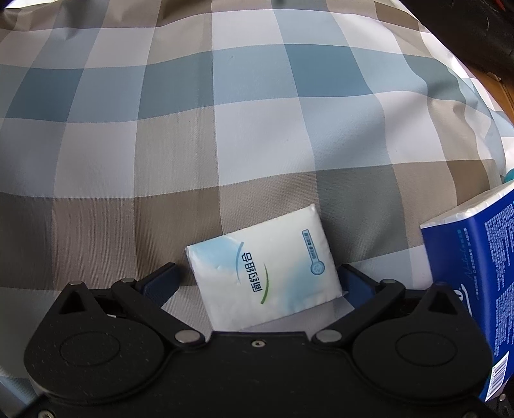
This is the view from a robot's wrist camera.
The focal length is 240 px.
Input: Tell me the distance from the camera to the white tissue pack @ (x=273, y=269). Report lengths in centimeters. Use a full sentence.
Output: From where the picture was taken, the white tissue pack @ (x=273, y=269) is about 11.5cm away.
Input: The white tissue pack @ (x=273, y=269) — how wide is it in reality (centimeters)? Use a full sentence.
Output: The real-world width of the white tissue pack @ (x=273, y=269) is close to 6.8cm.
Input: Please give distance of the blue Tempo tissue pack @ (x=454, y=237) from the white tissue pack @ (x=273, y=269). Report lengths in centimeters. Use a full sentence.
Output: Measured point to point, the blue Tempo tissue pack @ (x=454, y=237) and the white tissue pack @ (x=273, y=269) are 11.1cm apart.
